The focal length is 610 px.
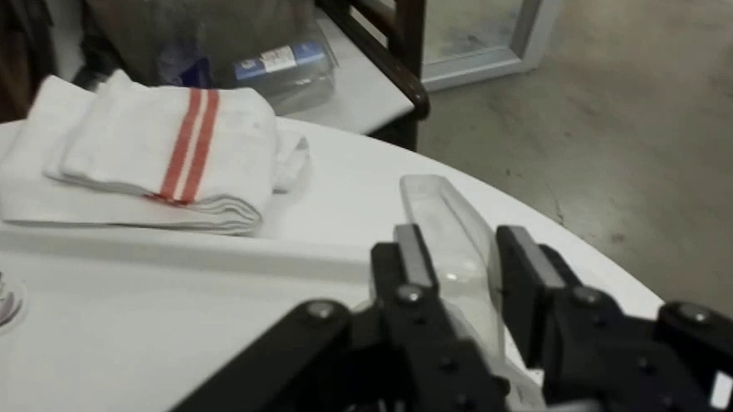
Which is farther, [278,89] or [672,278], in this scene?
[672,278]

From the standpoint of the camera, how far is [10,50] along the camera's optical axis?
32.61 inches

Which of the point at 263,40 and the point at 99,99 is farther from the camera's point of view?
the point at 263,40

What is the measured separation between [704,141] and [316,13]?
1.311 metres

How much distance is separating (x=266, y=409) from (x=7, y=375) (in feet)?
1.205

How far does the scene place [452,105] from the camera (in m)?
1.802

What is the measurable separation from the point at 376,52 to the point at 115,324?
60.1 cm

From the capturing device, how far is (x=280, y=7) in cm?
81.5

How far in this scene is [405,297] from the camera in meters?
0.128

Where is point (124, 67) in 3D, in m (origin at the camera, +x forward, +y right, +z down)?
(0.831, -0.336, -0.192)

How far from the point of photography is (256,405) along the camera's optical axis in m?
0.095

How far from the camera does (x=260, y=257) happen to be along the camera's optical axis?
0.429m

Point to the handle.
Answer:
(449, 232)

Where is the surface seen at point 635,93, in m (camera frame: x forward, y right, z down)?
(1.894, 0.822, -0.347)

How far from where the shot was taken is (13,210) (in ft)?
1.361

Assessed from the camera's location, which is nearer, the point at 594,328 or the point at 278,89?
the point at 594,328

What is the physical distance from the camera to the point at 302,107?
2.692ft

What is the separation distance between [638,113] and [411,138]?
3.976ft

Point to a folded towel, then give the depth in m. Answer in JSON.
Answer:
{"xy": [146, 148], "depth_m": 0.441}
